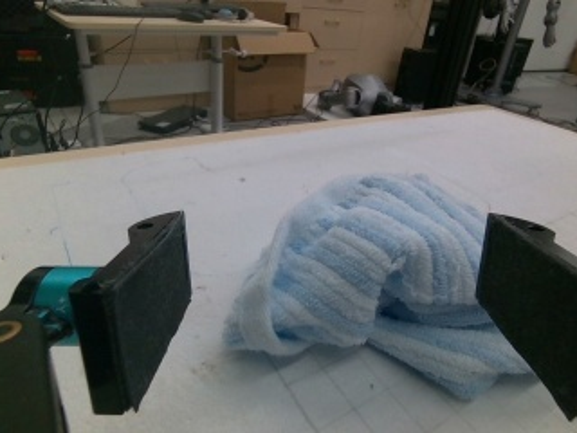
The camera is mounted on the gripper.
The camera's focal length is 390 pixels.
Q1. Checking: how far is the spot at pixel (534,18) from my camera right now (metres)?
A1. ~3.633 metres

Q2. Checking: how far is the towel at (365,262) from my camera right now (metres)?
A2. ~0.164 metres

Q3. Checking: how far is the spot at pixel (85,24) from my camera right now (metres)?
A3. ~1.349 metres

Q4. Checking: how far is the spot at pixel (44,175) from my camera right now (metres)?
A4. ~0.322 metres

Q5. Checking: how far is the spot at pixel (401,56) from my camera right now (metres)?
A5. ~3.025 metres

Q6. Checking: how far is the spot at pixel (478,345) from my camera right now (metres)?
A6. ~0.188 metres

